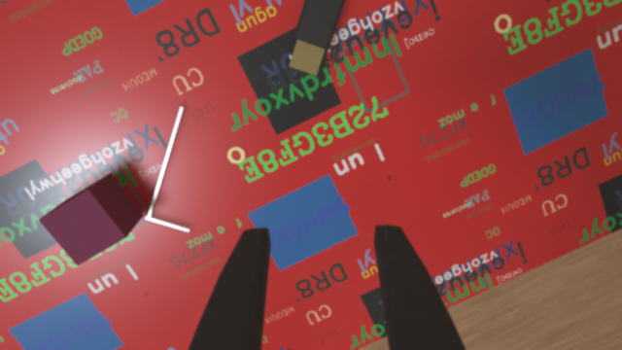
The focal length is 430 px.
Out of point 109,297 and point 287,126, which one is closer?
point 287,126

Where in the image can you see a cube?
(92, 220)

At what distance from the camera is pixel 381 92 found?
29.8 cm

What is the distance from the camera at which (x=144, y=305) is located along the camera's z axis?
329mm

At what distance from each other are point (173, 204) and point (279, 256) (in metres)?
0.087

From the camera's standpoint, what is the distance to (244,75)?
0.942 ft

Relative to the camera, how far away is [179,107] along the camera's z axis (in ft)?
0.943

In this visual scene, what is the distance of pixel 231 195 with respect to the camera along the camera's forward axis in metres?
0.310

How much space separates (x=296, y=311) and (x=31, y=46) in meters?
0.263

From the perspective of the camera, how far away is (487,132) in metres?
0.313

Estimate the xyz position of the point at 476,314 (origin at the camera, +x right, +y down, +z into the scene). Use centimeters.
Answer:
(48.7, 41.0, 125.6)

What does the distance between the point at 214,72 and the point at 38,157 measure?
0.440 ft

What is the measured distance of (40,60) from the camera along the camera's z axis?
27.4 cm

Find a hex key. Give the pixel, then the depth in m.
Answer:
[162, 175], 0.298 m

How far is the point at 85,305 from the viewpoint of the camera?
0.325m

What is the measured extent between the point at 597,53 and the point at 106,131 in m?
0.346

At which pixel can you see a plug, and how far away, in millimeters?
(315,33), 271 millimeters

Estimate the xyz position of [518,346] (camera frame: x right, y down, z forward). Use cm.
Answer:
(63.2, 52.2, 130.2)

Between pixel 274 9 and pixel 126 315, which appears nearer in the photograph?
pixel 274 9

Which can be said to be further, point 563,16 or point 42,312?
point 42,312
